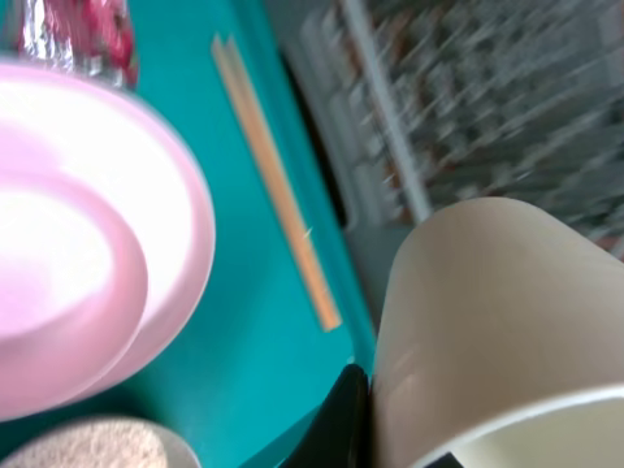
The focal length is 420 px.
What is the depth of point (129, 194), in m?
0.258
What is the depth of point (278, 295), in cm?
33.4
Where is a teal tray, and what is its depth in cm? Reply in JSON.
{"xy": [234, 385], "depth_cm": 31.3}
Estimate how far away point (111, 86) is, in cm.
24.7
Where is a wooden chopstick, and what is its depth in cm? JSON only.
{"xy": [225, 53], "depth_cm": 30.3}
